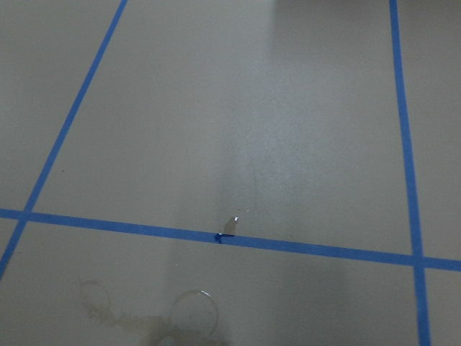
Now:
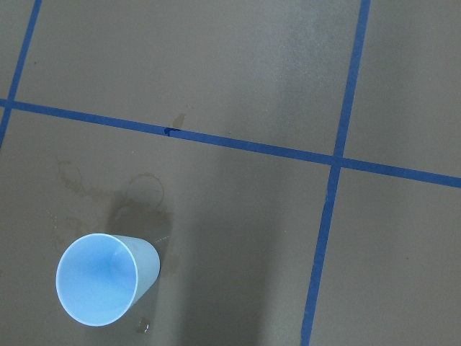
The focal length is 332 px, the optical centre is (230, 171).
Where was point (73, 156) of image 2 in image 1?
[98, 274]
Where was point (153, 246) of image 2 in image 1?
out of view
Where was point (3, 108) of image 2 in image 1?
[16, 221]
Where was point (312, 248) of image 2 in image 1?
out of view
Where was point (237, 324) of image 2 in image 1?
out of view
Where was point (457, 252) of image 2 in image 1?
out of view
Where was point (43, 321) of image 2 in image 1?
out of view
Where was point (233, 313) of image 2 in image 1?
out of view
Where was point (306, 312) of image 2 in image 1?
out of view
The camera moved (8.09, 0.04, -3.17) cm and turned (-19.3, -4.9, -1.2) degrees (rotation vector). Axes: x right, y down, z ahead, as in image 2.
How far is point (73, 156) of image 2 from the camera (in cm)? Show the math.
Match in image 1: (98, 274)
Lens distortion: small
Without the rotation = (98, 274) rotated by (19.3, 4.9, 1.2) degrees = (134, 155)
Disparity in x = 134 - 73 = 61 px
Pixels from centre = 134 - 230 = -96 px
Depth = (focal length * move right - pixels from centre * move ahead) / disparity = (332 * 8.09 - (-96) * (-3.17)) / 61 = (2685.88 - 304.32) / 61 = 2381.56 / 61 = 39.0 cm
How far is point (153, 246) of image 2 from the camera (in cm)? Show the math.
Match in image 1: out of view, so can't triangulate
Depth by eye: about 36.4 cm
